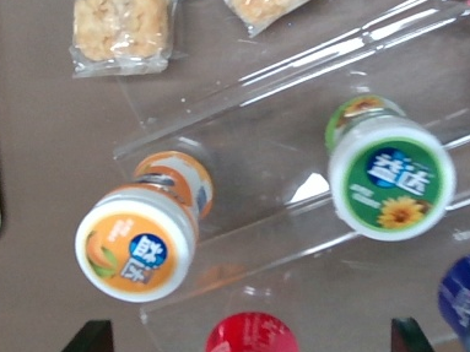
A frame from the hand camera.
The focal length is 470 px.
<question>Would sliding the green gum near x=392, y=176 leftward in the image start closing the horizontal gap to the orange-lidded bottle near x=136, y=243?
a: no
b: yes</question>
<answer>b</answer>
<question>After rotating the image 180 degrees, would the green gum near x=392, y=176 be shown higher than the orange-lidded bottle near x=136, y=243?
a: no
b: yes</question>
<answer>a</answer>
<question>If you average the pixel positions of the orange-lidded bottle near x=136, y=243 and the green gum near x=392, y=176, is the result to the right or left of the orange-lidded bottle near x=136, y=243?
a: left
b: right</question>
<answer>b</answer>
